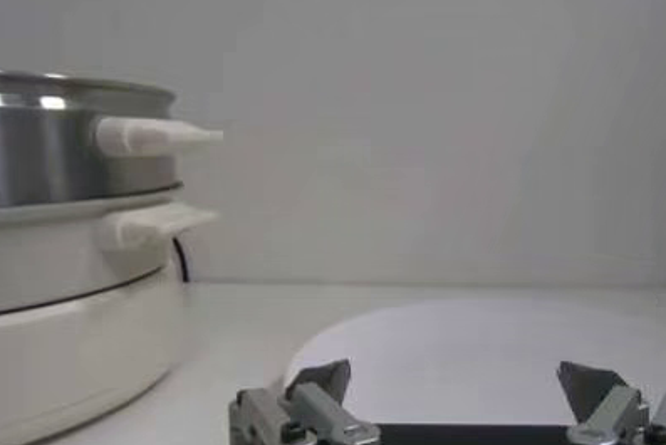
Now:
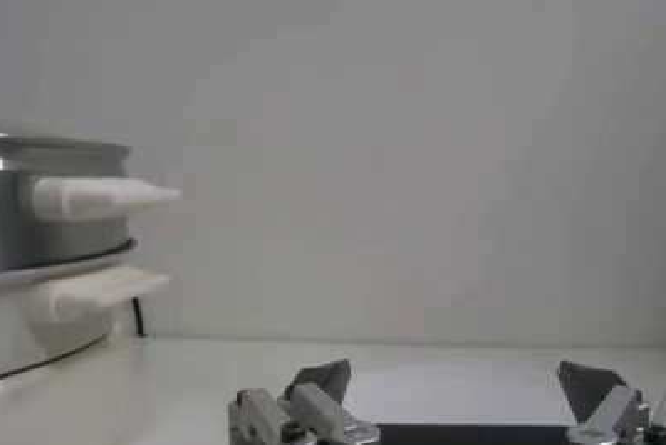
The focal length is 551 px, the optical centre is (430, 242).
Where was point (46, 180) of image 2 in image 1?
[108, 119]
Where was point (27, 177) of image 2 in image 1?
[92, 115]
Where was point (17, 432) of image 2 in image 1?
[95, 345]
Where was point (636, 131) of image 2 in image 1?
[661, 71]
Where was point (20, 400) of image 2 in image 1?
[95, 317]
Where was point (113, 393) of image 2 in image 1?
[171, 319]
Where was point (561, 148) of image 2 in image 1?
[585, 90]
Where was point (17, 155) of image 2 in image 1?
[80, 96]
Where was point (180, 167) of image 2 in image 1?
[216, 119]
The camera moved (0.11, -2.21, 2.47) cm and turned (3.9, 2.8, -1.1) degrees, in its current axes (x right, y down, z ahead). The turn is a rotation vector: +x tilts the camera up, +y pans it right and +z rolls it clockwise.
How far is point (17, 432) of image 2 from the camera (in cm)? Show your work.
In image 1: (95, 345)
Lens distortion: small
Without the rotation = (95, 345) rotated by (-3.9, -2.8, 1.1) degrees = (49, 381)
Parallax in y = 381 - 432 = -51 px
Pixels from centre = 381 - 242 = 139 px
Depth = (focal length * move down - pixels from centre * move ahead) / parallax = (551 * (-2.21) - 139 * 2.47) / (-51) = (-1217.71 - 343.33) / (-51) = -1561.04 / (-51) = 30.6 cm
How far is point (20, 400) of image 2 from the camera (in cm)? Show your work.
In image 1: (95, 317)
Lens distortion: small
Without the rotation = (95, 317) rotated by (-3.9, -2.8, 1.1) degrees = (51, 352)
Parallax in y = 352 - 400 = -48 px
Pixels from centre = 352 - 242 = 110 px
Depth = (focal length * move down - pixels from centre * move ahead) / parallax = (551 * (-2.21) - 110 * 2.47) / (-48) = (-1217.71 - 271.7) / (-48) = -1489.41 / (-48) = 31.0 cm
